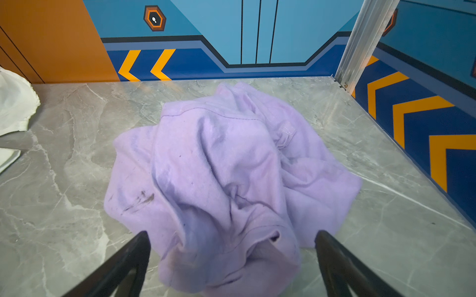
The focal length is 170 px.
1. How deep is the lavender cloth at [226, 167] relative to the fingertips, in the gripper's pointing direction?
2.2 inches
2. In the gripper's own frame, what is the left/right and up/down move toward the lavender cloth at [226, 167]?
left: 0.1 inches, up: 0.3 inches
